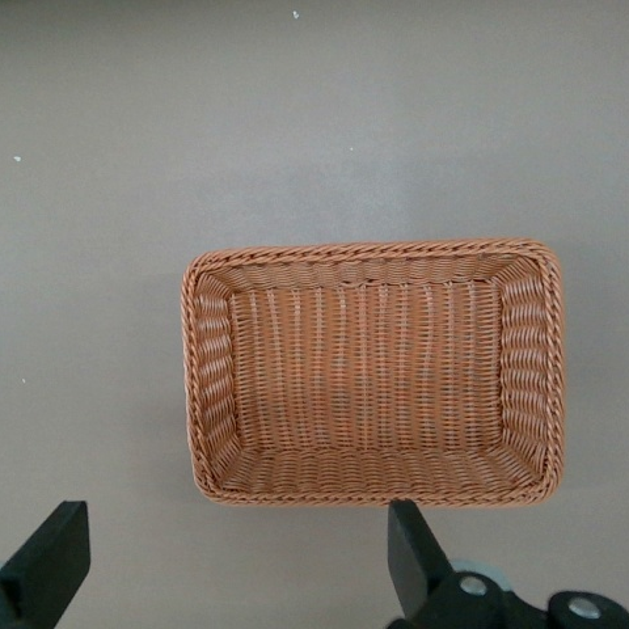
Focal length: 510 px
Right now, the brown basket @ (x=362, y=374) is 37 cm from the gripper tips.
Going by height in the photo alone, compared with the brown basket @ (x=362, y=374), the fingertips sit lower.
